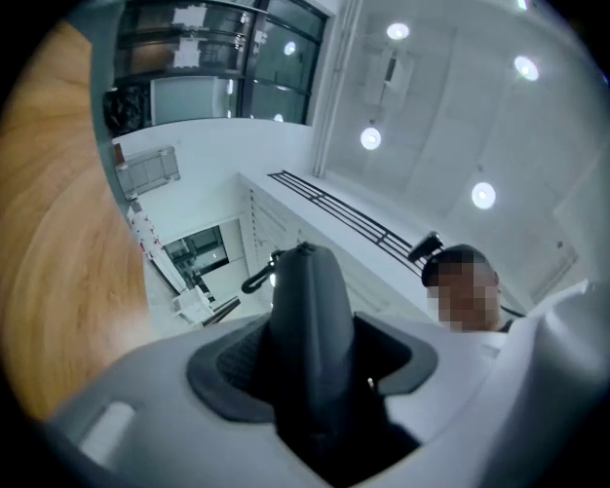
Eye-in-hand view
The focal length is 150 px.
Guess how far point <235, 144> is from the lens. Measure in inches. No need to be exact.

92 in

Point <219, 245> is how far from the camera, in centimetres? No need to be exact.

387 cm

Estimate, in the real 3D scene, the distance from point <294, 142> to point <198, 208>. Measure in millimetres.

2674 mm

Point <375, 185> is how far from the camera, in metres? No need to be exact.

3.59 m

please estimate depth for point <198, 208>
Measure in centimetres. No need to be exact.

255 cm

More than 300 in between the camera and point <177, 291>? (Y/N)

N

